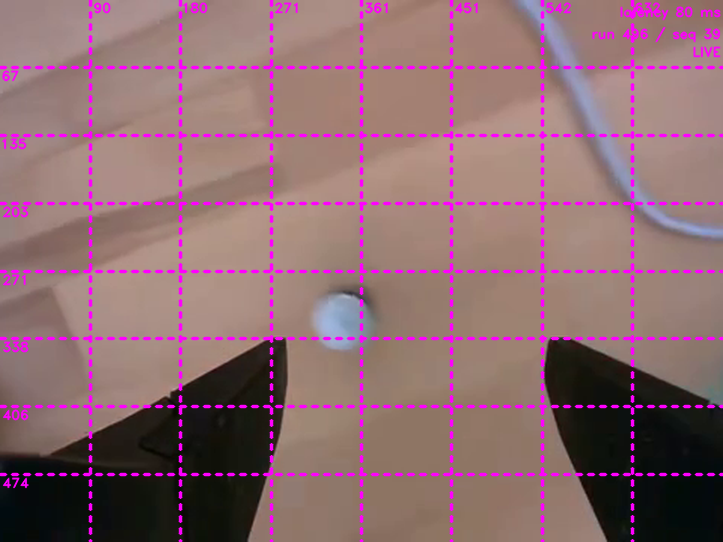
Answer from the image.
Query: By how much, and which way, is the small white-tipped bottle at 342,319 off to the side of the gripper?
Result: Left 0.6 inches.
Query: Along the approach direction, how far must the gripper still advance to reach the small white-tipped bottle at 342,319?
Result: 2.2 inches.
